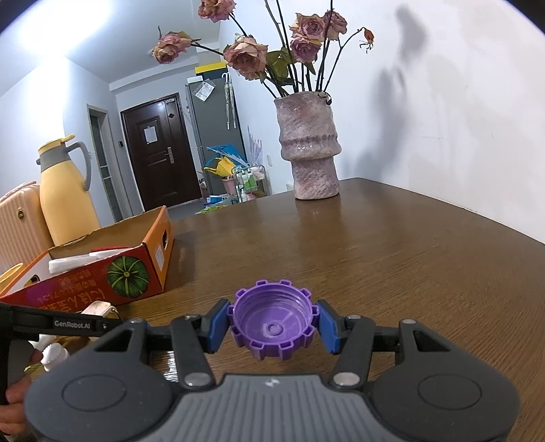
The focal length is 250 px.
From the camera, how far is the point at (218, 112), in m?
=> ~2.656 m
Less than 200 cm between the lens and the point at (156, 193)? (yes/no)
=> No
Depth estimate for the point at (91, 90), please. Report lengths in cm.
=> ~245.9 cm
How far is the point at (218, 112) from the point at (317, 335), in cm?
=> ~304.0 cm
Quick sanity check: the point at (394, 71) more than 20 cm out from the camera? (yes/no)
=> Yes
